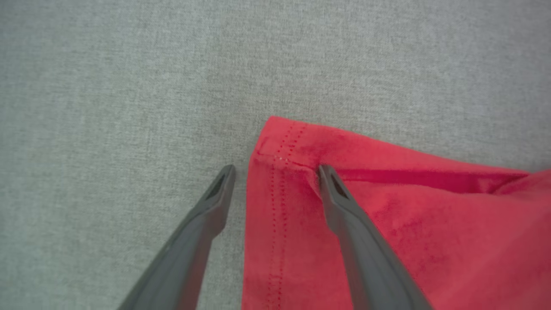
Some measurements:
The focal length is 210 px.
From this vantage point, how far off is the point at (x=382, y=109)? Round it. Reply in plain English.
Maybe 0.10 metres.

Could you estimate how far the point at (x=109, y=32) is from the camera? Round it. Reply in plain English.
0.11 metres from the camera.

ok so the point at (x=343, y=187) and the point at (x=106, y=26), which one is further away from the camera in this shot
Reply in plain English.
That's the point at (x=106, y=26).

